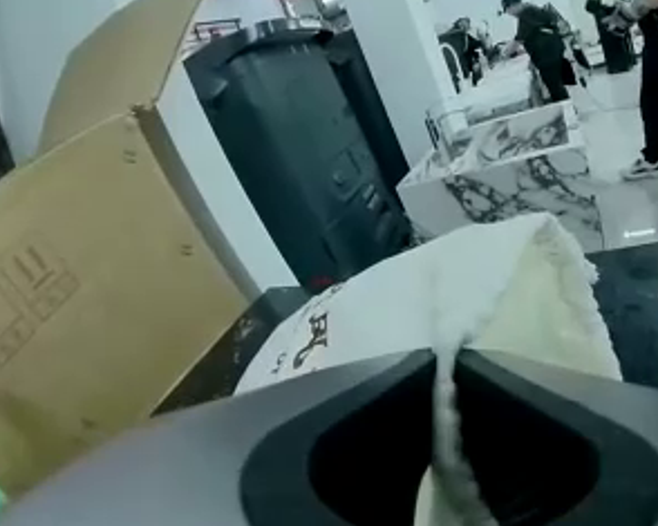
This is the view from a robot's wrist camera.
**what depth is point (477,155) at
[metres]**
1.040m

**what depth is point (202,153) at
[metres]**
0.681m

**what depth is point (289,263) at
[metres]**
1.031m

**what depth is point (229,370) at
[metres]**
0.402m

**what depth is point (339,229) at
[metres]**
1.026m

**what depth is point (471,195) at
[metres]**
0.713m

